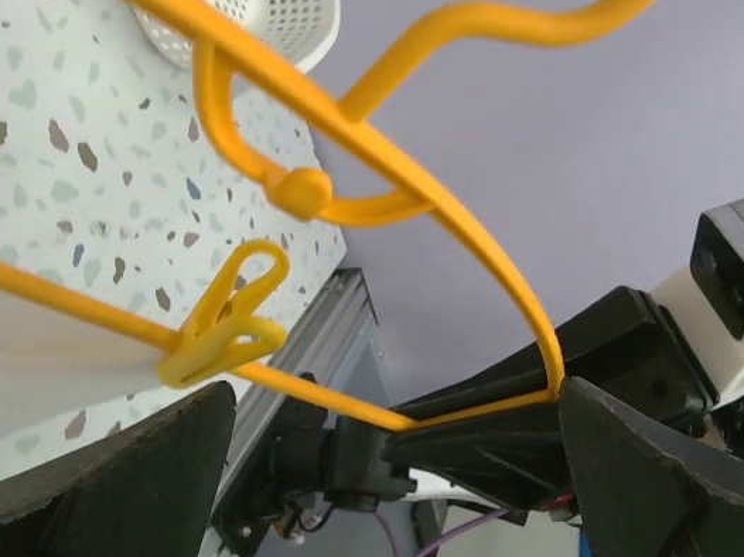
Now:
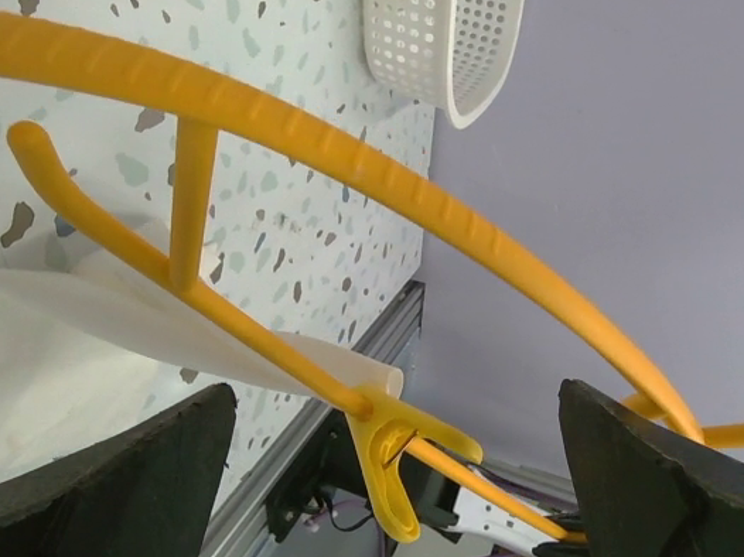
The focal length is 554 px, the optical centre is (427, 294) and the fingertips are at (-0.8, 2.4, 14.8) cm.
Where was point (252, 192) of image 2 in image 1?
[41, 205]
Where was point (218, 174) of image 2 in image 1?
out of view
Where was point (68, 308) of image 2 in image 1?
out of view
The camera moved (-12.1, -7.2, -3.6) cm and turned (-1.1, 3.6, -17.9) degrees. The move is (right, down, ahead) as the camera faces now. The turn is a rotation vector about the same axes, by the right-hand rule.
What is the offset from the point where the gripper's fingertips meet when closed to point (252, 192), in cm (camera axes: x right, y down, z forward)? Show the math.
In image 1: (41, 205)
Lens distortion: small
Corrected for the turn = (41, 205) rotated by (1.1, -3.6, 17.9) degrees = (36, 64)
Disparity in x = 36 - 252 = -216 px
Pixels from centre = 36 - 427 = -391 px
Depth = (focal length · move right - pixels from centre · move ahead) / disparity = (554 · (-12.1) - (-391) · (-3.6)) / (-216) = (-6703.4 - 1407.6) / (-216) = -8111 / (-216) = 37.6 cm
Right of the camera = (x - centre x) · depth / focal length = (252 - 427) · 37.6 / 554 = -11.9 cm
Down from the camera = (y - centre y) · depth / focal length = (192 - 294) · 37.6 / 554 = -6.9 cm
Offset = (right, down, depth) - fingertips = (-11.9, -6.9, 37.6) - (-0.8, 2.4, 14.8) = (-11.1, -9.3, 22.8) cm
Would the fingertips close on that exact spot? no
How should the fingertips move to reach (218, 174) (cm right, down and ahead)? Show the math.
In image 1: out of view, so can't triangulate
Depth by eye ≈ 32.9 cm
Right of the camera = (x - centre x) · depth / focal length = (218 - 427) · 32.9 / 554 = -12.4 cm
Down from the camera = (y - centre y) · depth / focal length = (174 - 294) · 32.9 / 554 = -7.1 cm
Offset = (right, down, depth) - fingertips = (-12.4, -7.1, 32.9) - (-0.8, 2.4, 14.8) = (-11.6, -9.5, 18.1) cm
Would the fingertips close on that exact spot? no
